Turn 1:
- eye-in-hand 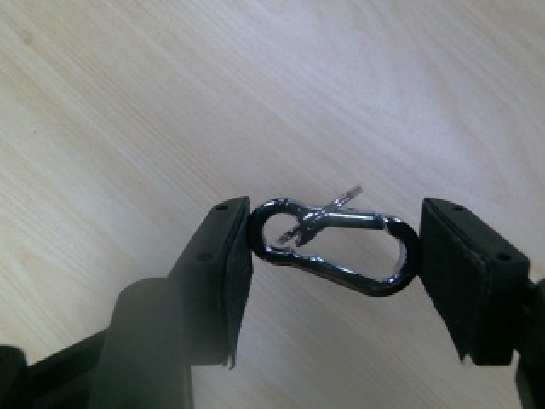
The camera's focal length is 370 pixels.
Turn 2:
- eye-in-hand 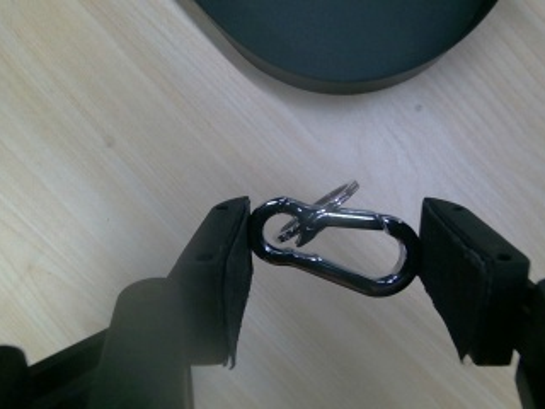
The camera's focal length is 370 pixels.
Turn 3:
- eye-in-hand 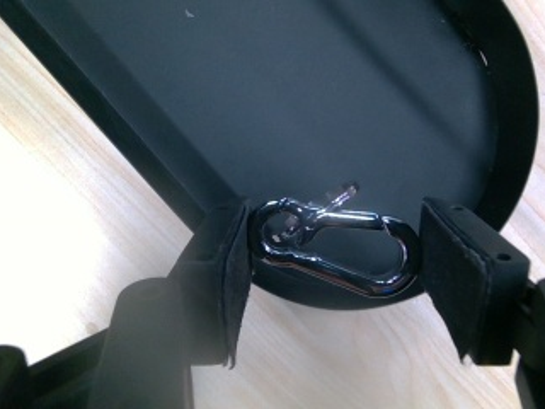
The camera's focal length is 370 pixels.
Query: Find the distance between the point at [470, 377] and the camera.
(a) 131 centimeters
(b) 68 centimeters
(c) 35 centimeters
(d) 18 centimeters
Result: (d)
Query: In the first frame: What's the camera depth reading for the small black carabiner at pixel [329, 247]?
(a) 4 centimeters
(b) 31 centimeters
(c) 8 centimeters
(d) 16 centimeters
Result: (d)
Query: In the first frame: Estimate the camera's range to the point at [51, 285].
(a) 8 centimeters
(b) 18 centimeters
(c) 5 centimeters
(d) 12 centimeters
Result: (b)
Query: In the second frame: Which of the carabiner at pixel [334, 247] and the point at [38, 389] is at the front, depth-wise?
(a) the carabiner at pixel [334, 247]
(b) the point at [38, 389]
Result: (b)
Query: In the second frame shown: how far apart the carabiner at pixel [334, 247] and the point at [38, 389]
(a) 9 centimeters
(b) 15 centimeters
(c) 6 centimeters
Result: (b)
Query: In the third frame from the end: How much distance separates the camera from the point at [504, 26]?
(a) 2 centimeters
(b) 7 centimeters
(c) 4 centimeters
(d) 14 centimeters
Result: (d)
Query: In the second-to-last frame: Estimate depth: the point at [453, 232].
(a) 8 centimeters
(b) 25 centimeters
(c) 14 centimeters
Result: (a)
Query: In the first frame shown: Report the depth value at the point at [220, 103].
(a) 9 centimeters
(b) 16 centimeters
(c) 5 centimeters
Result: (b)
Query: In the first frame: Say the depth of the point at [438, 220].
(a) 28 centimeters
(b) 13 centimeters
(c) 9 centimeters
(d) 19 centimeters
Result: (c)
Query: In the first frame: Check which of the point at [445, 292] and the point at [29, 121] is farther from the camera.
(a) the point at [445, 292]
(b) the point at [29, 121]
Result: (b)
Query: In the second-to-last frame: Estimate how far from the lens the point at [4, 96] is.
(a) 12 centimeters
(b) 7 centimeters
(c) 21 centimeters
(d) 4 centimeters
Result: (c)
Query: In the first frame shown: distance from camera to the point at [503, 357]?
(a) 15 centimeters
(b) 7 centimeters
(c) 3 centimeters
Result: (b)
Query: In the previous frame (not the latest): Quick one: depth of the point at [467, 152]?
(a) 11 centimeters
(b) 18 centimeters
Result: (b)
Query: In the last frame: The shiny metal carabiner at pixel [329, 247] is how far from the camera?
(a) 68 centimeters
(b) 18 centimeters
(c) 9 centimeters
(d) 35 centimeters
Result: (b)
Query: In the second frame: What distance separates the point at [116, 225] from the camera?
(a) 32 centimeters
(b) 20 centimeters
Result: (b)
